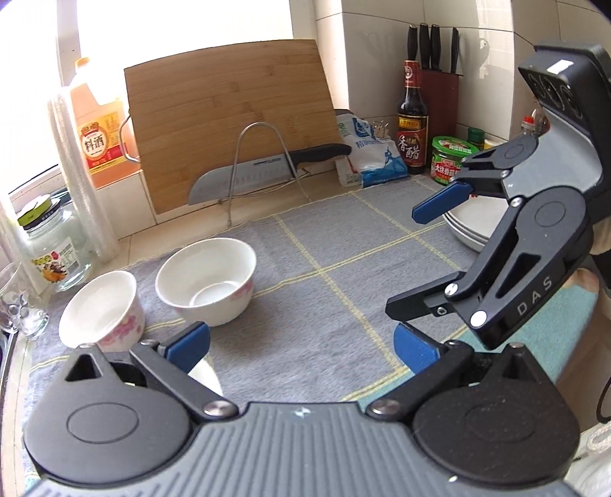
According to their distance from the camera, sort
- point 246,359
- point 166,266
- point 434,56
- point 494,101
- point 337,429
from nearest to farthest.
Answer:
point 337,429 → point 246,359 → point 166,266 → point 494,101 → point 434,56

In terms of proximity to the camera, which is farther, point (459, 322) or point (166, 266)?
point (166, 266)

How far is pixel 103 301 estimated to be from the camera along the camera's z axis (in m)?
0.285

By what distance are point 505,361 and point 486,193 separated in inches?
6.06

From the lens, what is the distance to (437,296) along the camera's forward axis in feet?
0.444

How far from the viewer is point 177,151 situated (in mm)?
390

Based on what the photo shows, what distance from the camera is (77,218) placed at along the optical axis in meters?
0.363

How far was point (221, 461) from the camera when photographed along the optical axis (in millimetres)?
38

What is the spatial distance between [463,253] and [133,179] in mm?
543

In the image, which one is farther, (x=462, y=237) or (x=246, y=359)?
(x=462, y=237)

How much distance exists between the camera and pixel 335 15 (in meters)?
0.436

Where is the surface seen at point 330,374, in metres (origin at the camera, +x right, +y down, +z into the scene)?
(0.025, 0.103, 0.236)

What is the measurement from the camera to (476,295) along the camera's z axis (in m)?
0.114

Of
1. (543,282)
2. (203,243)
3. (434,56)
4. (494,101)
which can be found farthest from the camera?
(434,56)

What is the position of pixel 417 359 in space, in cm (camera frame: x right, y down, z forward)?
(5.0, 4.5, 11.2)

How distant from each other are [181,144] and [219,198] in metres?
0.108

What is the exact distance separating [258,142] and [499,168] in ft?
1.231

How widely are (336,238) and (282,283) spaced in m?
0.113

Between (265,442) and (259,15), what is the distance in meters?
0.698

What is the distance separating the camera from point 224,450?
1.61 inches

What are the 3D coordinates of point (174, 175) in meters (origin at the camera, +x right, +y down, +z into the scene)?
(-0.196, -0.125, 0.397)

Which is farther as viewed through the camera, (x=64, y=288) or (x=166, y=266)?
(x=64, y=288)

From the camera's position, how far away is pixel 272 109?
1.448 feet
